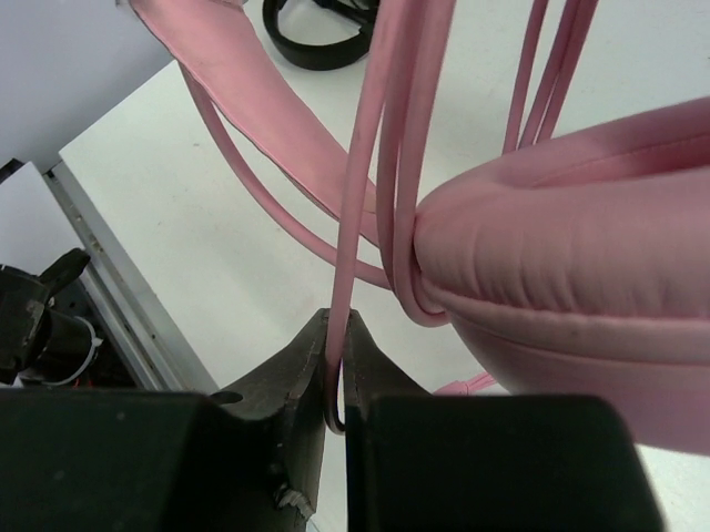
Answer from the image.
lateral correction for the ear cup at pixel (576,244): Right
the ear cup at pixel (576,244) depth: 7.2 centimeters
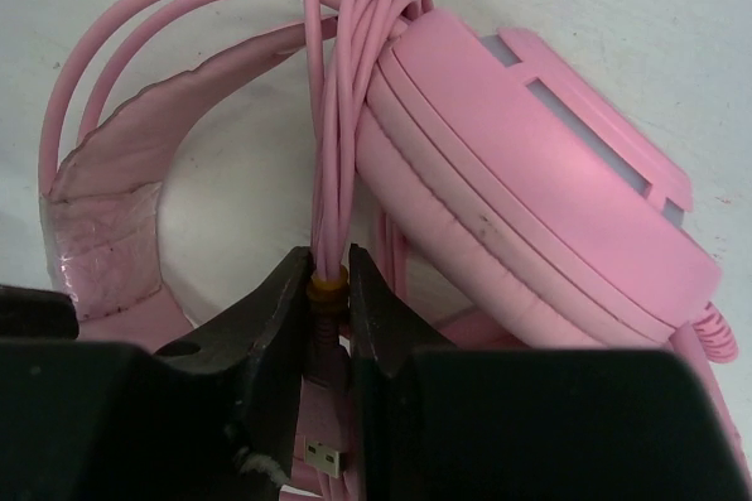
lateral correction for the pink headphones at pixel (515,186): Right
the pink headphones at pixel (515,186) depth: 10.0 centimeters
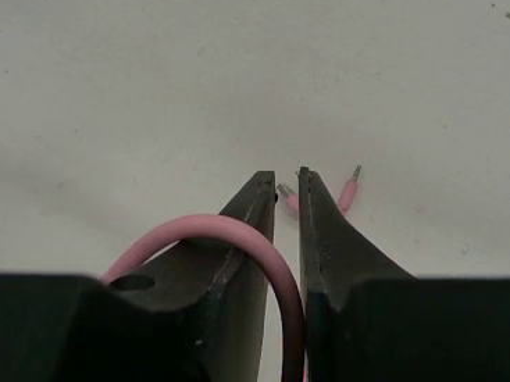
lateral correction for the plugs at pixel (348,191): Right
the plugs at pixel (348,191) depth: 38.5 centimeters
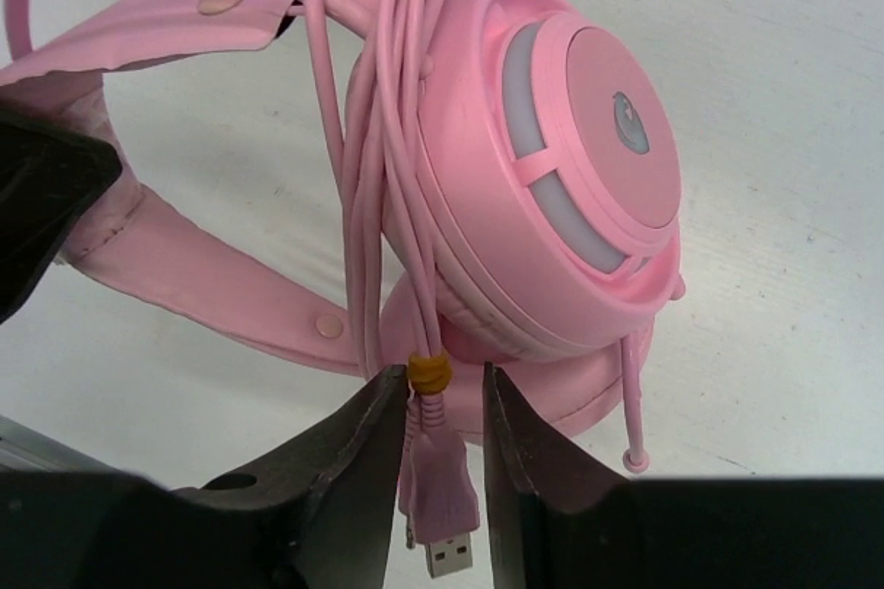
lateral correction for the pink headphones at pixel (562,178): Right
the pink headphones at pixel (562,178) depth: 12.9 centimeters
